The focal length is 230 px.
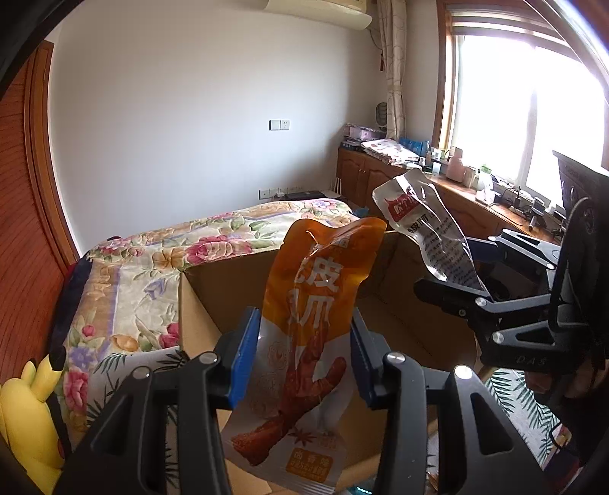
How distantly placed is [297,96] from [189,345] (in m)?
1.943

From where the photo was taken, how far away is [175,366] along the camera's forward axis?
24.5 centimetres

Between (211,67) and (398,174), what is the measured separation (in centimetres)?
155.2

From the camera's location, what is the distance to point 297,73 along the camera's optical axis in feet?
4.800

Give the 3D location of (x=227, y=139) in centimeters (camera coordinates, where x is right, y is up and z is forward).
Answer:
(-57.1, 85.6, 155.9)

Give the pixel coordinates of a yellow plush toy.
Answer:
[27, 419]

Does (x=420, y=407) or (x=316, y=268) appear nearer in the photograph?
(x=420, y=407)

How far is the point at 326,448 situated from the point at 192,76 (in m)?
1.886

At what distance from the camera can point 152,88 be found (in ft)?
3.496

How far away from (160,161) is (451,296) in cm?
185.7

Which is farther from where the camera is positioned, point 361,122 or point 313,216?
point 361,122

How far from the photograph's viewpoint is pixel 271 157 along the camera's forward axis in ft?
5.919

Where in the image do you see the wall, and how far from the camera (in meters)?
(190,114), 1.326 meters

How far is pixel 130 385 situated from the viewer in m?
0.054

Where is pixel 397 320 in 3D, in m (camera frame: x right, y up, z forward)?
(0.147, -0.106, 0.335)

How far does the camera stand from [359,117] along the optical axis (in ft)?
6.236

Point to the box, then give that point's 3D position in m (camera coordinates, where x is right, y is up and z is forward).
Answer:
[213, 289], at (-0.102, -0.042, 0.251)

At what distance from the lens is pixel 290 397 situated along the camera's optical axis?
0.315ft

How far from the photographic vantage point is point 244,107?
147.2cm

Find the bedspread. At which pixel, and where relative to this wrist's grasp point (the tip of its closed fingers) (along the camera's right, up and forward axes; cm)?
(141, 267), offset (-63.5, -2.1, 63.0)
